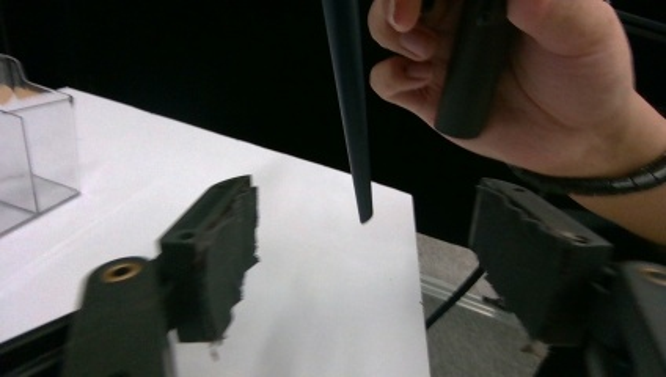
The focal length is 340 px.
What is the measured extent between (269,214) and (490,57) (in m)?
0.255

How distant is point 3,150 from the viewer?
220 mm

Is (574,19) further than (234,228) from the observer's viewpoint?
Yes

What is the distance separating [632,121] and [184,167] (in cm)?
38.3

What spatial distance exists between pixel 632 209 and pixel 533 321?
0.705ft

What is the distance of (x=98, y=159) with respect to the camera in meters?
0.349

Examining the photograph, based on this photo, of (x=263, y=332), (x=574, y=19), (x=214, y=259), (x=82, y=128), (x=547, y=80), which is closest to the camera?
(x=214, y=259)

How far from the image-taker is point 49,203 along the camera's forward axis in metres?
0.267

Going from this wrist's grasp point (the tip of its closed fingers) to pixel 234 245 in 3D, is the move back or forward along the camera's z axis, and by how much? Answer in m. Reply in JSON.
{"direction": "back", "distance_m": 0.032}

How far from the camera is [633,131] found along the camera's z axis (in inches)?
6.83

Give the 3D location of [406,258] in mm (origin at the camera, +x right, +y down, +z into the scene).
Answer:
(75, 71, 350)

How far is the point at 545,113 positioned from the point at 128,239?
0.968ft

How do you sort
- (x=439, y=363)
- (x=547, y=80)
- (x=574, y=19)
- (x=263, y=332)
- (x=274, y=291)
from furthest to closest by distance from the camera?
(x=439, y=363) > (x=274, y=291) > (x=263, y=332) > (x=547, y=80) > (x=574, y=19)

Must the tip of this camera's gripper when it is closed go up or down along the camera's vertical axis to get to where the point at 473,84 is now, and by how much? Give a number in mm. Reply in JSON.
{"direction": "up", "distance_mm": 55}

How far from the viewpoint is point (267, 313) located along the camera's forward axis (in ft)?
0.798

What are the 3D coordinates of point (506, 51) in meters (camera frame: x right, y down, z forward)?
(0.076, -0.061, 0.149)

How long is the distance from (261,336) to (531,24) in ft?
0.730

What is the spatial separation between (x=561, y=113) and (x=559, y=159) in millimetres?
28

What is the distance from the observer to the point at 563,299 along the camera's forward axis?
0.230ft

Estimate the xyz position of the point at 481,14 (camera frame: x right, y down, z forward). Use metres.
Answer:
(0.062, -0.072, 0.141)

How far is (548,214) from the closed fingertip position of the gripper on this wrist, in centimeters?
5.4

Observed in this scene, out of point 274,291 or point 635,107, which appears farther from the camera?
point 274,291

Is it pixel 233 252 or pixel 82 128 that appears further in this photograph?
pixel 82 128

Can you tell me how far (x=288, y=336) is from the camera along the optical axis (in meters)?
0.231

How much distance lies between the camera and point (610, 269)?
0.220 feet

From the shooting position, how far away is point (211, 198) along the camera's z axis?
0.276 ft

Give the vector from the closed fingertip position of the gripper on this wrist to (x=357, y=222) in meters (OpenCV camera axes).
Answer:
(0.017, 0.030, 0.271)
